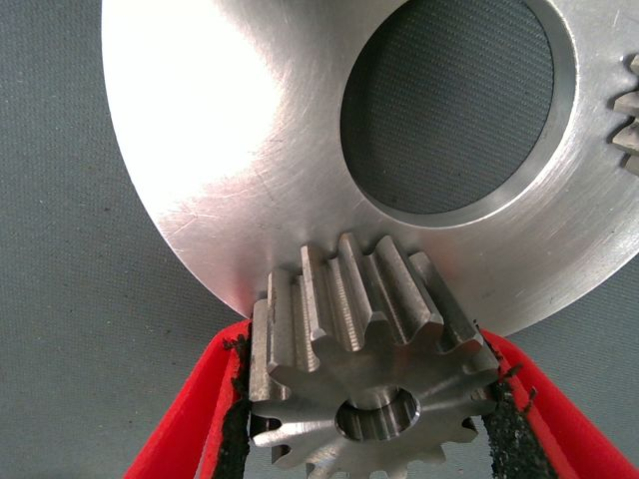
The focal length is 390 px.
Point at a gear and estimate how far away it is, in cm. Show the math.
Location: (371, 374)
Edge pixels: (252, 356), (493, 356)
Apparent size = 493 - 252 = 241 px
Physical size: about 4.7 cm
Distance from the camera = focal length * physical size / apparent size = 390 * 4.7 / 241 = 7.6 cm
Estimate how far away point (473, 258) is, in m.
0.101
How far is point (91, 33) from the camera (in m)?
0.071
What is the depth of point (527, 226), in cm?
9.8
